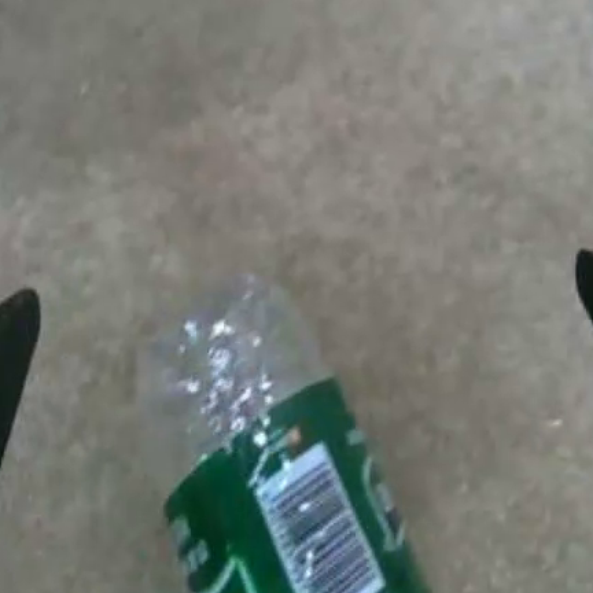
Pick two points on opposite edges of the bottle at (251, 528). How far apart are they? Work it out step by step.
Actual size ≈ 5.8 cm
Endpoints: (180, 556), (381, 479)
Size in the image = √((381 − 180)² + (556 − 479)²) = 215 px
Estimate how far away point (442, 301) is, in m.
0.269
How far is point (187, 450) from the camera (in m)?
0.186
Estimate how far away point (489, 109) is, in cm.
31.1
